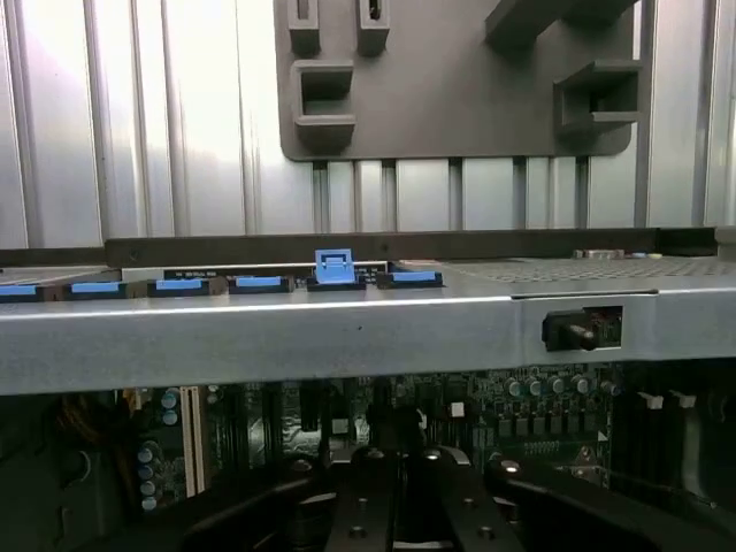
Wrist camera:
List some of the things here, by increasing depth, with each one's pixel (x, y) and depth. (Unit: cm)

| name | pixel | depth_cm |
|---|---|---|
| black plastic latch | [572, 330] | 10.2 |
| blue plastic latch | [99, 286] | 11.5 |
| blue plastic latch | [167, 284] | 11.7 |
| blue plastic latch | [240, 282] | 11.8 |
| blue plastic latch | [400, 276] | 12.2 |
| blue plastic latch | [332, 266] | 13.4 |
| gray plastic panel | [429, 81] | 25.9 |
| green circuit board | [559, 415] | 26.6 |

